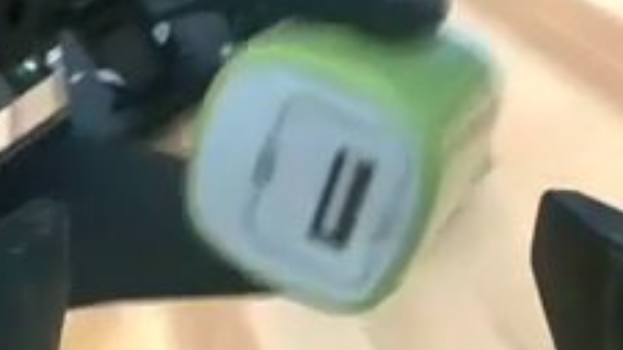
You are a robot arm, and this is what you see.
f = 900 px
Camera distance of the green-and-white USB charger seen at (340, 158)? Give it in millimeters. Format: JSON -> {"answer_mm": 98}
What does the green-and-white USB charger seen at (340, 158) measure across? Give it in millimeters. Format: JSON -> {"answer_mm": 29}
